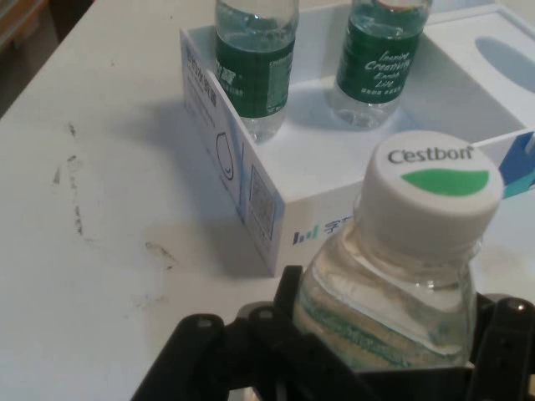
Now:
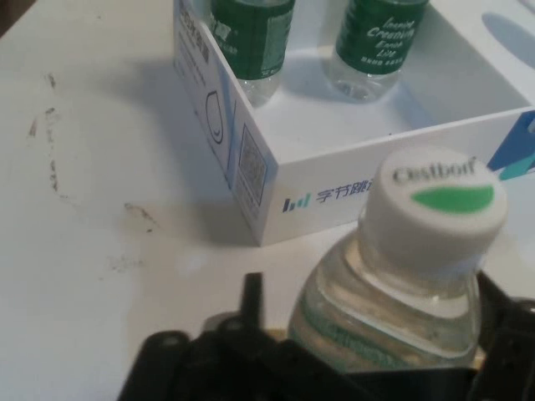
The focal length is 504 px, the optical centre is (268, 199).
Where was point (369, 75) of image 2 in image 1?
[369, 104]
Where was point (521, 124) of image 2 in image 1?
[517, 146]
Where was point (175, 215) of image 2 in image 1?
[193, 251]
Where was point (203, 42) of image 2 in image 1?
[210, 88]
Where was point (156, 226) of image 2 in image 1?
[176, 263]
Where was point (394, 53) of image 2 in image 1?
[392, 82]
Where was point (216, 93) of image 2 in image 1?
[225, 134]
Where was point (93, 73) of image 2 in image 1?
[109, 119]
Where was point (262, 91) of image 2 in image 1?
[269, 125]
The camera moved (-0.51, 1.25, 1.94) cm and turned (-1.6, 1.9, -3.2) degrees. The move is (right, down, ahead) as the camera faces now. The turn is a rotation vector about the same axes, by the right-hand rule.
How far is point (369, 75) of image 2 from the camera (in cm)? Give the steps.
Same point in image 1: (369, 104)
Lens distortion: small
Without the rotation = (369, 104) rotated by (1.6, -1.9, 3.2) degrees = (358, 95)
Disparity in y = 95 - 75 = 20 px
Pixels from centre = 95 - 199 = -104 px
Depth = (focal length × move down - pixels from centre × move ahead) / disparity = (504 × 1.25 - (-104) × 1.94) / 20 = (630 - (-201.76)) / 20 = 831.76 / 20 = 41.6 cm
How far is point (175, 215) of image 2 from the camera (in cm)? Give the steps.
Same point in image 1: (193, 251)
Lens distortion: small
Without the rotation = (193, 251) rotated by (1.6, -1.9, 3.2) degrees = (174, 232)
Disparity in y = 232 - 215 = 17 px
Pixels from centre = 232 - 199 = 33 px
Depth = (focal length × move down - pixels from centre × move ahead) / disparity = (504 × 1.25 - 33 × 1.94) / 17 = (630 - 64.02) / 17 = 565.98 / 17 = 33.3 cm
